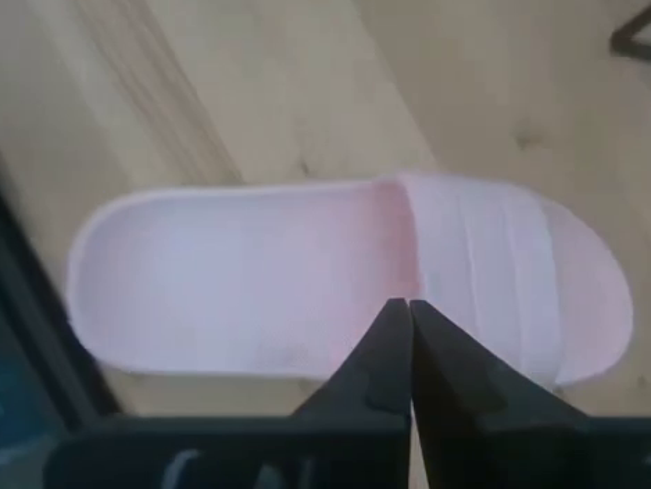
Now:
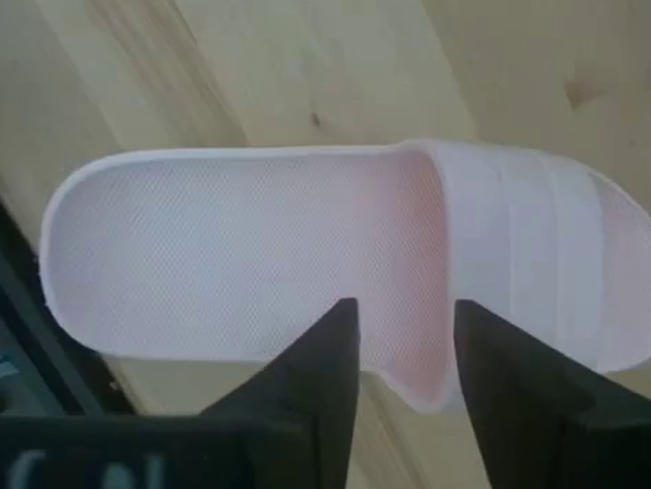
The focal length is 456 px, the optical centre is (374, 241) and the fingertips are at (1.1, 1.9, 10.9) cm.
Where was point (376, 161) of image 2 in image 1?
[355, 193]
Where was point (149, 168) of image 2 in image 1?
[163, 204]
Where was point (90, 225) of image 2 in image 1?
[111, 251]
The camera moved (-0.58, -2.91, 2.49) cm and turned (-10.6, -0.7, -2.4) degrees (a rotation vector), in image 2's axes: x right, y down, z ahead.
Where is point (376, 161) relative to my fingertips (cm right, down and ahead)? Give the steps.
In image 1: (355, 193)
Lens distortion: small
Without the rotation = (355, 193) rotated by (10.6, 0.7, 2.4) degrees = (364, 104)
Parallax in y = 104 - 161 = -57 px
Pixels from centre = 104 - 241 = -137 px
Depth = (focal length × move down - pixels from centre × move ahead) / parallax = (456 × (-2.91) - (-137) × 2.49) / (-57) = (-1326.96 - (-341.13)) / (-57) = -985.83 / (-57) = 17.3 cm
Right of the camera = (x - centre x) × depth / focal length = (376 - 374) × 17.3 / 456 = 0.1 cm
Down from the camera = (y - centre y) × depth / focal length = (161 - 241) × 17.3 / 456 = -3.0 cm
From the fingertips = (right, down, depth) - fingertips = (0.1, -3.0, 17.3) - (1.1, 1.9, 10.9) = (-1.0, -4.9, 6.4) cm
Between the fingers? no
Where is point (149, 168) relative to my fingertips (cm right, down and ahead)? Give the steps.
In image 1: (163, 204)
Lens distortion: small
Without the rotation = (163, 204) rotated by (10.6, 0.7, 2.4) degrees = (166, 108)
Parallax in y = 108 - 168 = -60 px
Pixels from centre = 108 - 241 = -133 px
Depth = (focal length × move down - pixels from centre × move ahead) / parallax = (456 × (-2.91) - (-133) × 2.49) / (-60) = (-1326.96 - (-331.17)) / (-60) = -995.79 / (-60) = 16.6 cm
Right of the camera = (x - centre x) × depth / focal length = (149 - 374) × 16.6 / 456 = -8.2 cm
Down from the camera = (y - centre y) × depth / focal length = (168 - 241) × 16.6 / 456 = -2.7 cm
From the fingertips = (right, down, depth) - fingertips = (-8.2, -2.7, 16.6) - (1.1, 1.9, 10.9) = (-9.3, -4.6, 5.7) cm
Between the fingers? no
